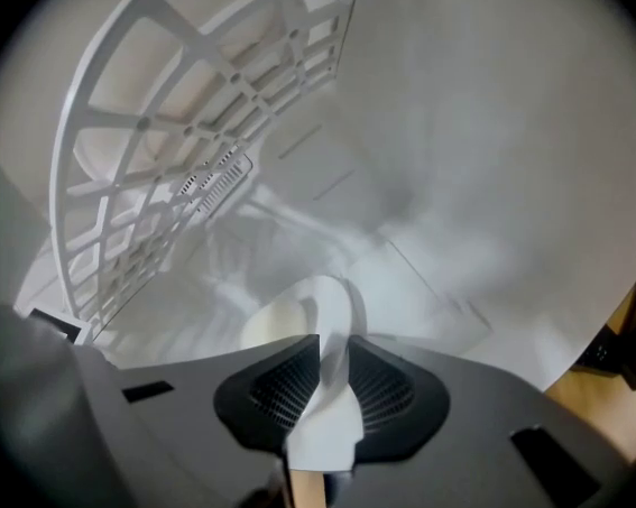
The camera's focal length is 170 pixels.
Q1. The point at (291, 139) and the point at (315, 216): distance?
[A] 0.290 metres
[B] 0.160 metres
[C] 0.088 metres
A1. [C] 0.088 metres

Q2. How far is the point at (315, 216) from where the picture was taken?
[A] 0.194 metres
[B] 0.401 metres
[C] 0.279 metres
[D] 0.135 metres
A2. [A] 0.194 metres

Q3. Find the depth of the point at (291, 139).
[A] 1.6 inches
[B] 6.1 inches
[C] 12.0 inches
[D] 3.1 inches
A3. [B] 6.1 inches

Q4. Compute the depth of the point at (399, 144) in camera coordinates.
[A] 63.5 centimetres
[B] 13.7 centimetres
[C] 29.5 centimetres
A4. [B] 13.7 centimetres

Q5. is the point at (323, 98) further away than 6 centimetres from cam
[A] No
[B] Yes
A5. [B] Yes

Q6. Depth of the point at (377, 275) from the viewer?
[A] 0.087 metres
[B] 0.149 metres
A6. [B] 0.149 metres

